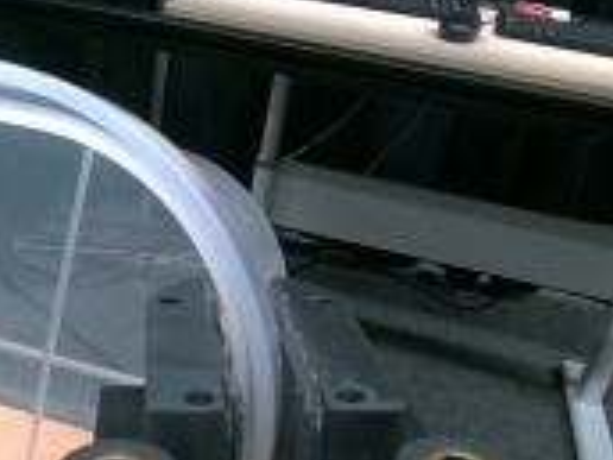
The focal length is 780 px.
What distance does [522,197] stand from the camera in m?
1.97

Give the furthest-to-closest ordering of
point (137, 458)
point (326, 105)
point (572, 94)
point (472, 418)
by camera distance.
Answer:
point (326, 105), point (472, 418), point (572, 94), point (137, 458)

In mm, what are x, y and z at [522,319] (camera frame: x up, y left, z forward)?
(-228, -528, 2049)

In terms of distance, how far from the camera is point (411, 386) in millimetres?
1696

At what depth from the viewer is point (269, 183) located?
5.475ft

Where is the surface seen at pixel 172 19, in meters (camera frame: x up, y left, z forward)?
(0.281, 0.181, 1.045)

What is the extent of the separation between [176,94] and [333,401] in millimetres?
1973

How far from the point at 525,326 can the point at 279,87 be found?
922 mm

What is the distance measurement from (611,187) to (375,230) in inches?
23.93

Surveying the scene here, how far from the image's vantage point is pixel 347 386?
0.08 meters

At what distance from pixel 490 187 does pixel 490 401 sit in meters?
0.53

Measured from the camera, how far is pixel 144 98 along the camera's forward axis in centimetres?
196.5

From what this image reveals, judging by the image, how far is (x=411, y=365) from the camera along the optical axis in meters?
1.77

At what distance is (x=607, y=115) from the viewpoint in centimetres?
101.1

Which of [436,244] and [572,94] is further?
[436,244]

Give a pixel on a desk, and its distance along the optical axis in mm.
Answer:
[561, 58], 1192 mm

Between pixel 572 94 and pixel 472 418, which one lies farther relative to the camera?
pixel 472 418

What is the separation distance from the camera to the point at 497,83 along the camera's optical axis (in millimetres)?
1017
